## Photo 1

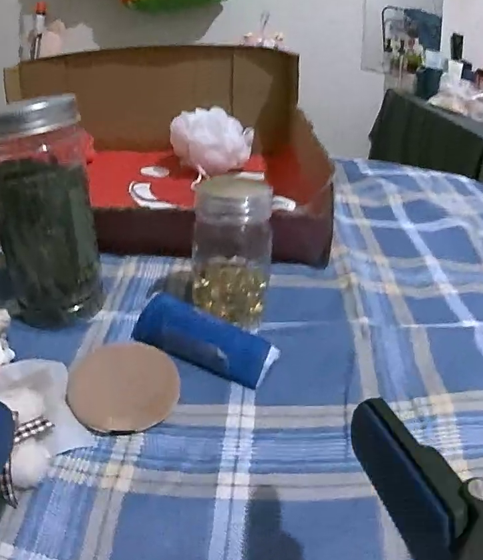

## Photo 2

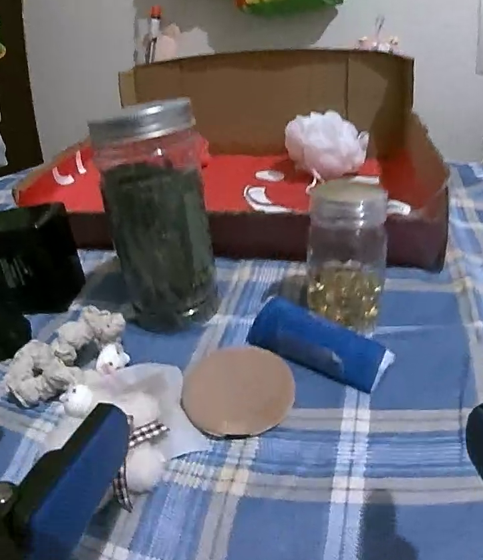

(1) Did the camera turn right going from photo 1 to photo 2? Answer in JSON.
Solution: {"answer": "no"}
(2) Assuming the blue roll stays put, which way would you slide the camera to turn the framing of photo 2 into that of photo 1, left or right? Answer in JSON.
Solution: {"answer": "right"}
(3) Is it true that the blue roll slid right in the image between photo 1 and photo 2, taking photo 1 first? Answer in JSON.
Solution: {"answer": "yes"}
